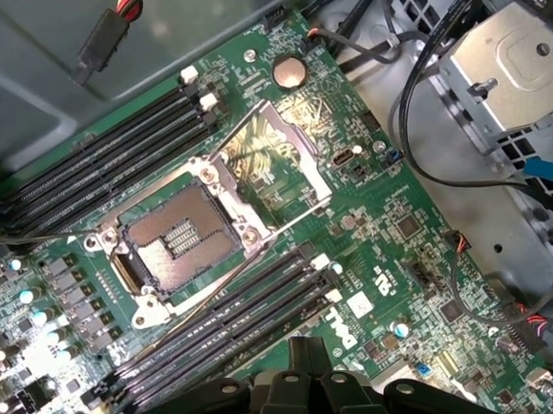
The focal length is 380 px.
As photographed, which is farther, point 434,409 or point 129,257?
point 129,257

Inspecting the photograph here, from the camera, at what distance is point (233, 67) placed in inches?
9.50

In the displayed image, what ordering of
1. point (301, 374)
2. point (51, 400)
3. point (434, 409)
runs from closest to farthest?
point (434, 409)
point (301, 374)
point (51, 400)

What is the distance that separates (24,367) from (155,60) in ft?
0.652

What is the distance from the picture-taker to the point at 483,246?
9.89 inches

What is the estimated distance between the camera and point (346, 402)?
9.4 cm

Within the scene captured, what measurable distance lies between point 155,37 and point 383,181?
0.514ft

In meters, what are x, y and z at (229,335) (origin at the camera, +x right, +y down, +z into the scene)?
(-0.028, 0.077, 0.225)

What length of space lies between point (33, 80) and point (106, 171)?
66 mm

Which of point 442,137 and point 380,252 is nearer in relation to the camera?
point 380,252

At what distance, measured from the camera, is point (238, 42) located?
242mm

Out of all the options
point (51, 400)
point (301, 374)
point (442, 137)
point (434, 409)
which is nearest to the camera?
point (434, 409)

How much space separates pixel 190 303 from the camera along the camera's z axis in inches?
8.94

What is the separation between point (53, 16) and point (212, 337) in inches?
7.06

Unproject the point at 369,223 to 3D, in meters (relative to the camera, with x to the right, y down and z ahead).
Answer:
(0.058, 0.010, 0.235)

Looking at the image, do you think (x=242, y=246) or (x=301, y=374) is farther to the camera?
(x=242, y=246)

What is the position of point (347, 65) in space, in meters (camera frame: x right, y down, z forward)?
(0.049, -0.099, 0.260)

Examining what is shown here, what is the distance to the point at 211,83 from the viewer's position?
23.9cm

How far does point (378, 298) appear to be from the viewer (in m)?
0.232

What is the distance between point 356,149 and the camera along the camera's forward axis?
0.226m

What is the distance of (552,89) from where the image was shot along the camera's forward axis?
0.520 feet

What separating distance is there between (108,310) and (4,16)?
6.30 inches

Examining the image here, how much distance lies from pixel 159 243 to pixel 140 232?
14mm
